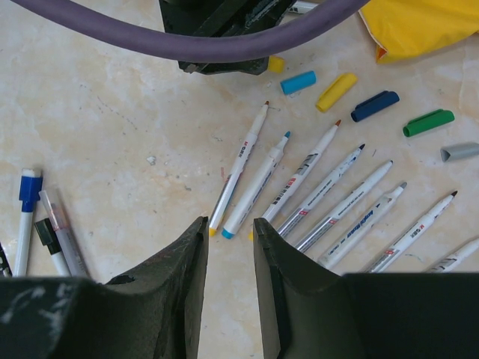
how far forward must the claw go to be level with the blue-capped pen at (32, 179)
0.092 m

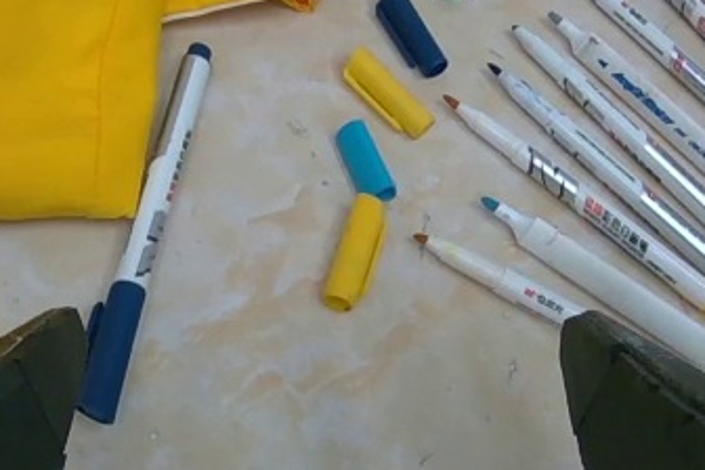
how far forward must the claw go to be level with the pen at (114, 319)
0.051 m

